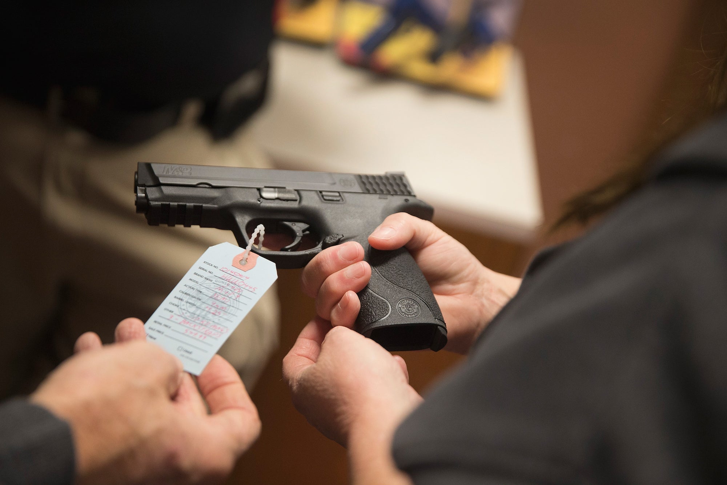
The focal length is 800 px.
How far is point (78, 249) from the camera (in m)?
0.692
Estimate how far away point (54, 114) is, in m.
0.651
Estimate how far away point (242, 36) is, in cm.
67.5
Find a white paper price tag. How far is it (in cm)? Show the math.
Pixel: (209, 303)
Opposite edges: (167, 350), (254, 254)
Apparent size = √((254 − 167)² + (350 − 254)²) = 130 px
True size ≈ 7.4 cm
Depth = focal length × true size ÷ apparent size = 800 × 7.4 ÷ 130 = 45.5 cm
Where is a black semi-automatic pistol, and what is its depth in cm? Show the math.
Pixel: (309, 231)
Opposite edges: (139, 163), (440, 311)
Apparent size = √((440 − 139)² + (311 − 163)²) = 335 px
True size ≈ 21.8 cm
Depth = focal length × true size ÷ apparent size = 800 × 21.8 ÷ 335 = 52.1 cm
